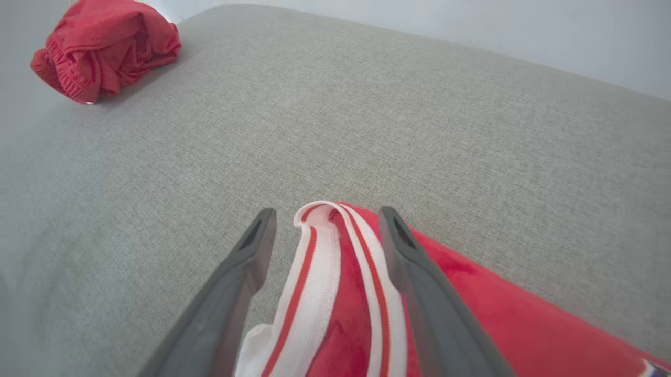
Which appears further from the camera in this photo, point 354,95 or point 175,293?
point 354,95

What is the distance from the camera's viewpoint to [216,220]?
0.182 metres

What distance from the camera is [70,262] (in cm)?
20.0

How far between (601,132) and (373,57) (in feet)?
0.663

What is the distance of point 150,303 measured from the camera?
0.546ft

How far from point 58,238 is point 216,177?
15.8cm

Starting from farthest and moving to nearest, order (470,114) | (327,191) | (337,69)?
(337,69)
(470,114)
(327,191)

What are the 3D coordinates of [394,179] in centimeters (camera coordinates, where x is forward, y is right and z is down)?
(17.6, 4.0, -1.9)

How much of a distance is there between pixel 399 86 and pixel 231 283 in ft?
0.722

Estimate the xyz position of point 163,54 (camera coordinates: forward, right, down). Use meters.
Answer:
(0.300, -0.206, -0.183)

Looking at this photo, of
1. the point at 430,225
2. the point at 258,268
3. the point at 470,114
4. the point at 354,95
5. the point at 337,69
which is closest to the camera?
the point at 258,268

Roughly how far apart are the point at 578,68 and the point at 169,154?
1.706 ft

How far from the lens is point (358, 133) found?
0.201 m

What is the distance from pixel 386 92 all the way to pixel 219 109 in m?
0.156

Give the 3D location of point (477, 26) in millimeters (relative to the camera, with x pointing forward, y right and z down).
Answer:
(380, 214, -273)

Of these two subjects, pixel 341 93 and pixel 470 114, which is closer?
pixel 470 114

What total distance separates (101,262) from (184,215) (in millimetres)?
76

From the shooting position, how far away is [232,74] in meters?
0.272

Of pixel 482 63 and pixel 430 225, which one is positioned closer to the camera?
pixel 430 225

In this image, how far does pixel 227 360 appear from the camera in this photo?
0.064 m

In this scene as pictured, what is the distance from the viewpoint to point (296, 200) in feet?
0.587

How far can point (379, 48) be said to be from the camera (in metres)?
0.272

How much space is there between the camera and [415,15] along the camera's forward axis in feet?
1.361
